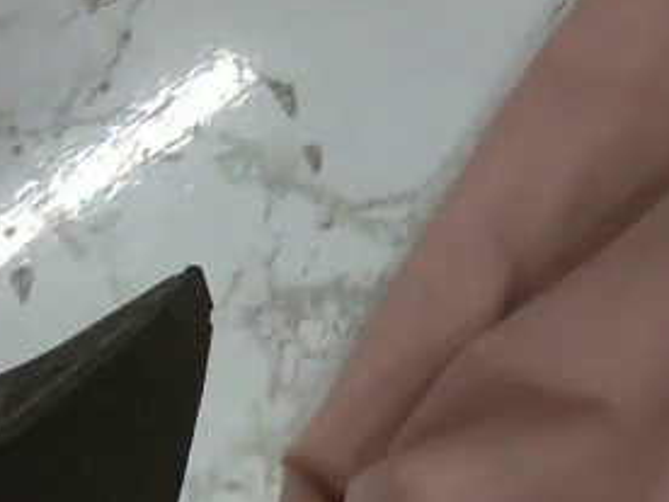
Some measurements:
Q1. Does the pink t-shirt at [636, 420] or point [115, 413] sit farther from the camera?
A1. The pink t-shirt at [636, 420].

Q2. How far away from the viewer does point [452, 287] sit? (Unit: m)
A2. 0.276 m.

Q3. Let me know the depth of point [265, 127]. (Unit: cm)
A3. 27.9 cm.

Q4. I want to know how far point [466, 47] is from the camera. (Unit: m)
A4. 0.273 m.

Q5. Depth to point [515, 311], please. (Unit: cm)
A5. 27.0 cm.

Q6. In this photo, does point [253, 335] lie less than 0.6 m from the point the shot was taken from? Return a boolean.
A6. True

